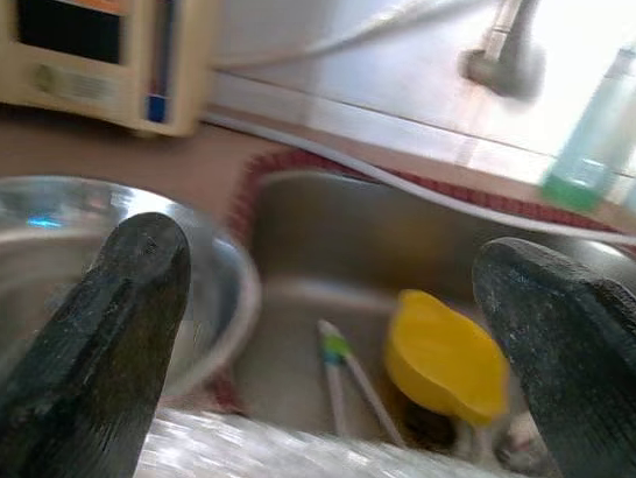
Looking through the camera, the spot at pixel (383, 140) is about 21 inches away.
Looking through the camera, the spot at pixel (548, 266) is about 3 inches away.
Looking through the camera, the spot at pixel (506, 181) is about 21 inches away.
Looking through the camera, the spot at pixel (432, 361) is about 16 inches away.
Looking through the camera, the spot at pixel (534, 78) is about 20 inches away.
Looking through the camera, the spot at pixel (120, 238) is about 3 inches away.
